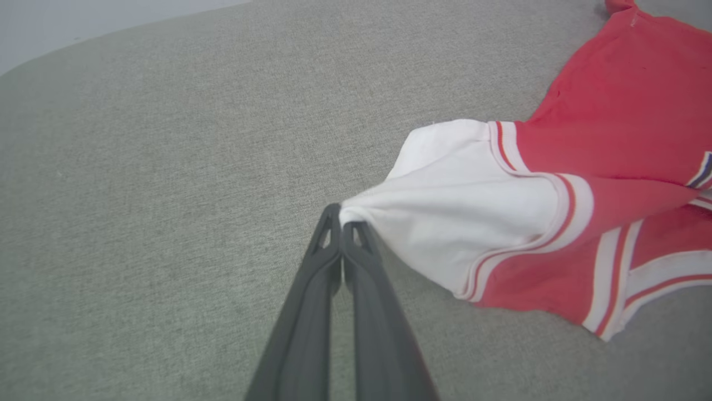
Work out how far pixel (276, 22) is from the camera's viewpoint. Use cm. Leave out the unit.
29.5
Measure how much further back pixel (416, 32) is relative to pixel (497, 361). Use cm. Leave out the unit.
13.1
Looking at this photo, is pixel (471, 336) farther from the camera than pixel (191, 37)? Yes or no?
No
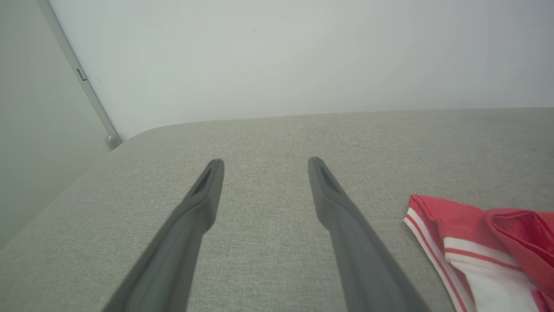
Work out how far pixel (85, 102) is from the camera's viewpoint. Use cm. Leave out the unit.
66.0
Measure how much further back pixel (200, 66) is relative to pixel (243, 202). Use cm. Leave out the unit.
36.4
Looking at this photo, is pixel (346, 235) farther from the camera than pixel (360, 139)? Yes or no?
No
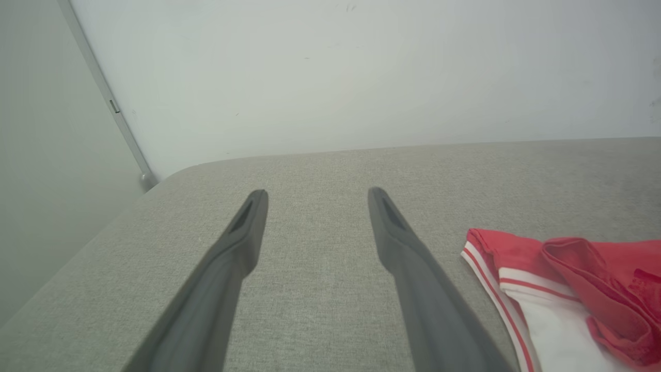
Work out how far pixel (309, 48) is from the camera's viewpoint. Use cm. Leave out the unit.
59.3
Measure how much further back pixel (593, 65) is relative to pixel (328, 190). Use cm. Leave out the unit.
17.9
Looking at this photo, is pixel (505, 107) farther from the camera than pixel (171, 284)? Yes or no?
Yes
